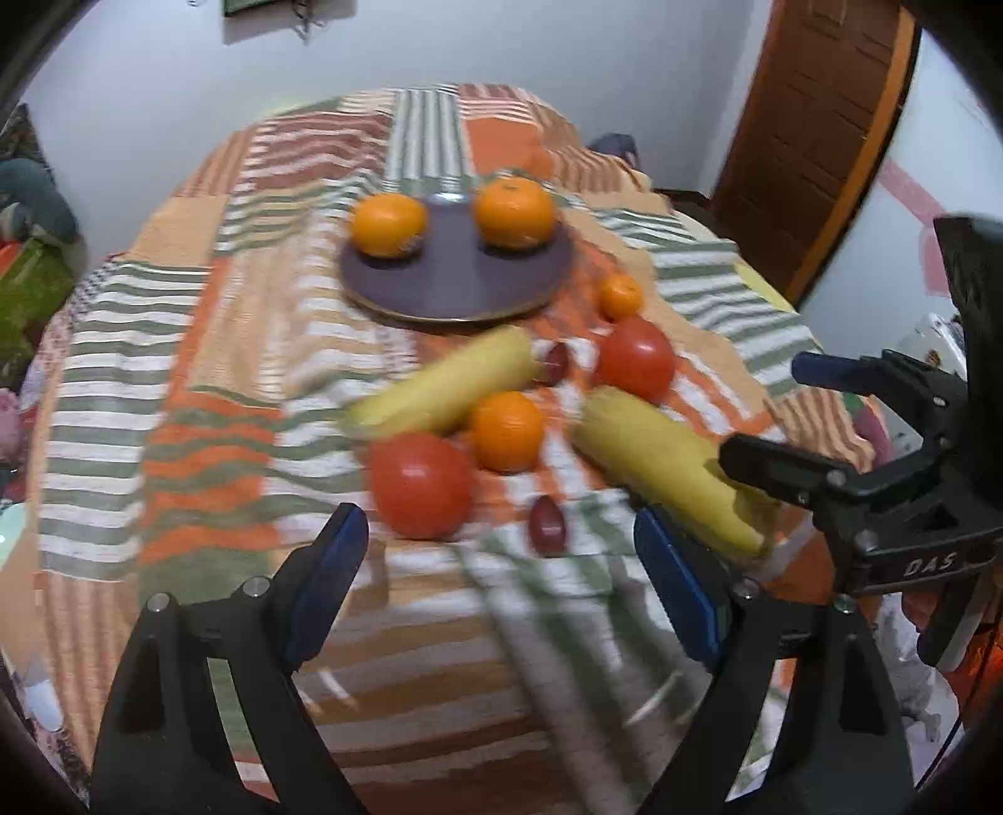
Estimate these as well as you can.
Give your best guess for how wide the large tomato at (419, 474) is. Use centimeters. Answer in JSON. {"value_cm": 4.2}
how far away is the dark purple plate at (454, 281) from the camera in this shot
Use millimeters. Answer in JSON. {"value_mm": 278}
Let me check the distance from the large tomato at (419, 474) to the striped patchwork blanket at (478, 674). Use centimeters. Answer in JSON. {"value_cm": 7.8}
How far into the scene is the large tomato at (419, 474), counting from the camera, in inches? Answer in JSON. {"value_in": 5.6}
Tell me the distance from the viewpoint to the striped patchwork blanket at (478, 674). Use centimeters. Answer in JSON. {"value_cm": 11.0}
